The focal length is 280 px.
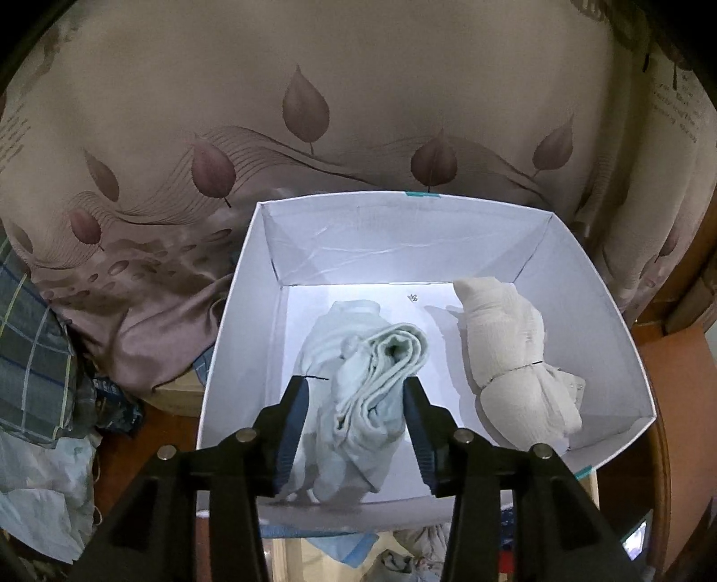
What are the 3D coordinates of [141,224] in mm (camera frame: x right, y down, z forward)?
(-314, -122, 303)

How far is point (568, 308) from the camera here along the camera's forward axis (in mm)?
215

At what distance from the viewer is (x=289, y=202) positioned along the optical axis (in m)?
0.218

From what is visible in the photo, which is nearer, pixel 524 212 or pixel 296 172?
pixel 524 212

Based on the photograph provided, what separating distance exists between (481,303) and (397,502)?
7.16 inches

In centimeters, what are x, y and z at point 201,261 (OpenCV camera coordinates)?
(-26.8, -8.0, 42.6)

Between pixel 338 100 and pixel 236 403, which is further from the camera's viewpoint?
pixel 338 100

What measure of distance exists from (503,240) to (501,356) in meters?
0.137

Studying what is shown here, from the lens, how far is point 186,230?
0.352m

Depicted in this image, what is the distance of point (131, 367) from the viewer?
43.9 cm

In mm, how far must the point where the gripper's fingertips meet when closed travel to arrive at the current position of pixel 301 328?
148

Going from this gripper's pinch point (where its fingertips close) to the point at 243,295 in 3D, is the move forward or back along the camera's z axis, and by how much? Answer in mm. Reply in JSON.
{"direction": "forward", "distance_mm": 46}

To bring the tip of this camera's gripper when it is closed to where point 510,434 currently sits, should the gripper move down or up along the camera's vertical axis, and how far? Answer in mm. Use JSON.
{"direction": "down", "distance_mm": 65}

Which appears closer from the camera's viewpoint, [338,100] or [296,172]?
[338,100]

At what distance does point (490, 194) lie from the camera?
319 mm

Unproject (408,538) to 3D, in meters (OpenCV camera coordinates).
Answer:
(0.065, 0.281, 0.241)

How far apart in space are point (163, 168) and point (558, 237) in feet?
1.540

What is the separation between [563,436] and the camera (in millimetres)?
145

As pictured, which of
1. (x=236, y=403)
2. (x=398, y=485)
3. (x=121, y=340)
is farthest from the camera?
(x=121, y=340)

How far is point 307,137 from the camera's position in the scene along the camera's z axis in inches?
10.78

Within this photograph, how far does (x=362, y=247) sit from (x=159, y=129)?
0.937 ft

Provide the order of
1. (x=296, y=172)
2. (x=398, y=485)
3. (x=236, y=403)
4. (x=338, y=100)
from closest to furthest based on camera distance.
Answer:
(x=236, y=403) → (x=398, y=485) → (x=338, y=100) → (x=296, y=172)

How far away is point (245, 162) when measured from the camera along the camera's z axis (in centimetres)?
30.5

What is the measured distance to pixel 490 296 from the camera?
0.738 ft

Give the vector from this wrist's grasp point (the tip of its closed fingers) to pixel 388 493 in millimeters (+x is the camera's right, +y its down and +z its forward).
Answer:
(27, 110, 47)

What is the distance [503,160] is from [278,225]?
10.78 inches

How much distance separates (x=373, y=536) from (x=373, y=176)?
44.3cm
